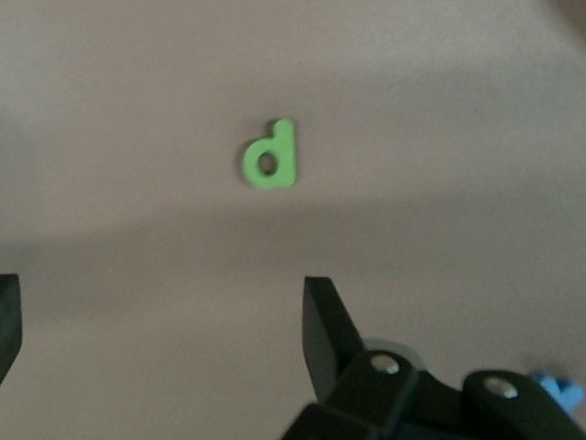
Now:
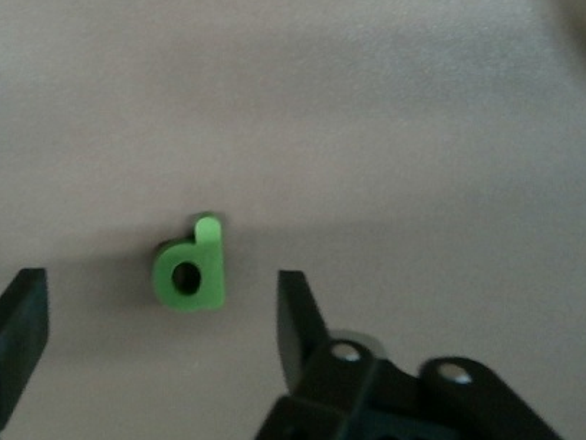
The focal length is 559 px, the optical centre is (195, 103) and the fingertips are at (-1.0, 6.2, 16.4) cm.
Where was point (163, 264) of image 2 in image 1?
[249, 154]
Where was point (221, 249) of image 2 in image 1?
[293, 143]
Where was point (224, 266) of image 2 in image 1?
[295, 155]
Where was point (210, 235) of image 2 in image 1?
[285, 131]
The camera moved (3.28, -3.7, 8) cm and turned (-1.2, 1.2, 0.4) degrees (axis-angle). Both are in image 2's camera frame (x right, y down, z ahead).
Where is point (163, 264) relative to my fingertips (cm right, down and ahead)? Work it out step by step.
Same point in image 1: (249, 154)
Lens distortion: small
Corrected for the turn = (249, 154) rotated by (1.2, -1.2, -0.4) degrees = (237, 142)
Shift in y = 142 - 264 = -122 px
Pixels from centre = 142 - 103 = 39 px
Depth = (focal length × move down - pixels from centre × move ahead) / shift = (559 × (-3.7) - 39 × 8) / (-122) = (-2068.3 - 312) / (-122) = -2380.3 / (-122) = 19.5 cm
Right of the camera = (x - centre x) × depth / focal length = (163 - 195) × 19.5 / 559 = -1.1 cm
Down from the camera = (y - centre y) × depth / focal length = (264 - 103) × 19.5 / 559 = 5.6 cm
From the fingertips = (right, down, depth) - fingertips = (-1.1, 5.6, 19.5) - (-1.0, 6.2, 16.4) = (-0.1, -0.6, 3.1) cm
Would closing now pinch that exact spot? no
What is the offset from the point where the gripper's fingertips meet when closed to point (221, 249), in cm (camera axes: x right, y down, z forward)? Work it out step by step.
Same point in image 1: (293, 143)
Lens distortion: small
Corrected for the turn = (293, 143) rotated by (1.2, -1.2, -0.4) degrees = (281, 130)
Shift in y = 130 - 249 = -119 px
Pixels from centre = 130 - 103 = 27 px
Depth = (focal length × move down - pixels from centre × move ahead) / shift = (559 × (-3.7) - 27 × 8) / (-119) = (-2068.3 - 216) / (-119) = -2284.3 / (-119) = 19.2 cm
Right of the camera = (x - centre x) × depth / focal length = (221 - 195) × 19.2 / 559 = 0.9 cm
Down from the camera = (y - centre y) × depth / focal length = (249 - 103) × 19.2 / 559 = 5.0 cm
From the fingertips = (right, down, depth) - fingertips = (0.9, 5.0, 19.2) - (-1.0, 6.2, 16.4) = (1.9, -1.2, 2.8) cm
Would closing now pinch that exact spot? no
